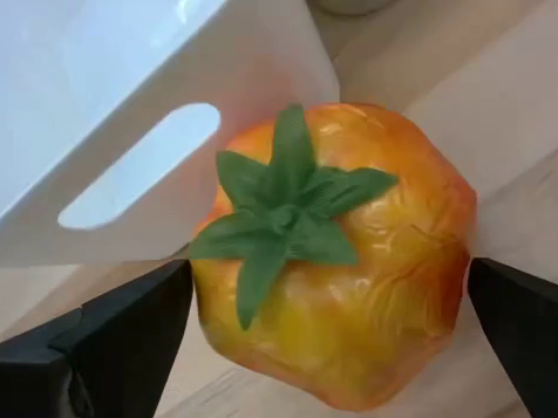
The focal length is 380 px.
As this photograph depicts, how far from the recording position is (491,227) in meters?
0.120

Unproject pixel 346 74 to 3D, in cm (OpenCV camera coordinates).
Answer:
(2.8, -5.6, 15.6)

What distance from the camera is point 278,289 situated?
0.082 m

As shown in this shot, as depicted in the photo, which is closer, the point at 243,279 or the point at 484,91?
the point at 243,279

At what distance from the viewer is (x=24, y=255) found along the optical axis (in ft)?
0.387

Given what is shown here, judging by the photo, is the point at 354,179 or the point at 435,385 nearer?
the point at 354,179

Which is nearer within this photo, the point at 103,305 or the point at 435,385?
the point at 103,305

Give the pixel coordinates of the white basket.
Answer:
(94,104)

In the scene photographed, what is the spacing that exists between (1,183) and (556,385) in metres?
0.189

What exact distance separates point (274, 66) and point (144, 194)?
2.23 inches

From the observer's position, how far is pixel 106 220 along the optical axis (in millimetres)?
125

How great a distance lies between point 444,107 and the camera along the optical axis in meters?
0.135

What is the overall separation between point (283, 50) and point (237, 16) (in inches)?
0.83

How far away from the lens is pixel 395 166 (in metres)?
0.083

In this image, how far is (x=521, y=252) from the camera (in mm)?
115

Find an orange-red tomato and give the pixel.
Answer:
[327, 255]

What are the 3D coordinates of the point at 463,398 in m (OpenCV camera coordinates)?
(0.057, 0.059, 0.114)

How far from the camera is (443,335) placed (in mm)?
87

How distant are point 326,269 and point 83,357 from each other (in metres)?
0.047
